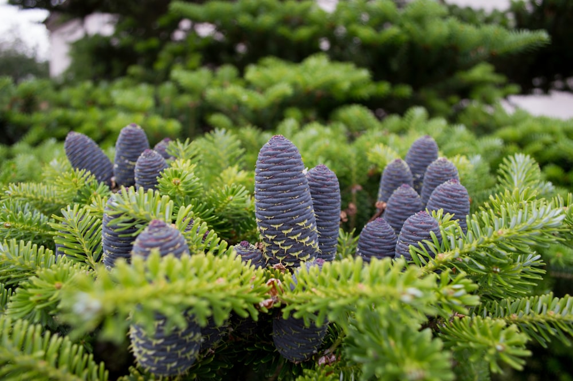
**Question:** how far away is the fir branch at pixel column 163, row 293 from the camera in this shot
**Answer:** 163 mm

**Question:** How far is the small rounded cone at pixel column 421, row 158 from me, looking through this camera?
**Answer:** 338 mm

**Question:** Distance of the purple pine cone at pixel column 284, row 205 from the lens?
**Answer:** 231 mm

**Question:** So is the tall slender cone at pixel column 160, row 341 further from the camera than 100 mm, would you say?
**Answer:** yes

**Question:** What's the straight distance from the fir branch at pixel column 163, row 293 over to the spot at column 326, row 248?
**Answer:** 118 mm

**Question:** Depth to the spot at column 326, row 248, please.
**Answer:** 264 mm

